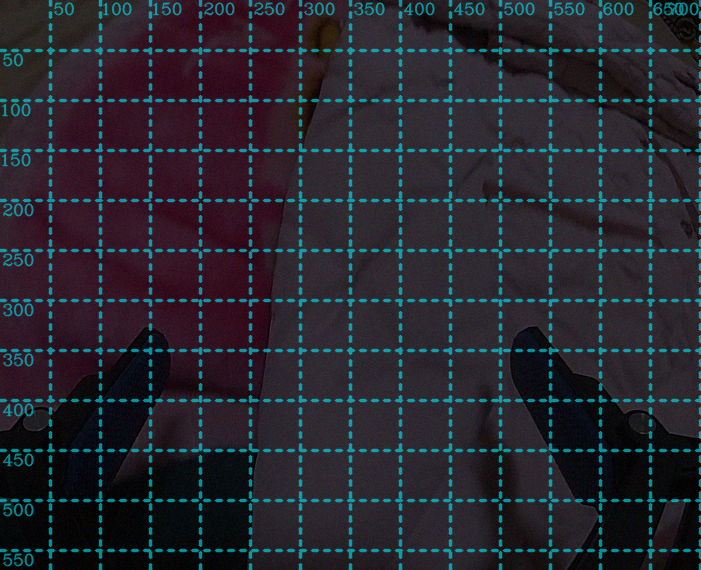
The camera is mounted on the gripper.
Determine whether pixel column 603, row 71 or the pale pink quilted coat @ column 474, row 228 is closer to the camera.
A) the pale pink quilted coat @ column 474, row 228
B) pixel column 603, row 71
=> A
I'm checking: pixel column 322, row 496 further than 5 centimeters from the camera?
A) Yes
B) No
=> A
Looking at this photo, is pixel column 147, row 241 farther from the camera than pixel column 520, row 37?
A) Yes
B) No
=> B
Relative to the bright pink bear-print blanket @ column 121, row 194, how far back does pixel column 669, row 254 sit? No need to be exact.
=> 3 centimeters
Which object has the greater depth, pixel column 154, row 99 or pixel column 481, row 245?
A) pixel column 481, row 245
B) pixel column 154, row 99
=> B
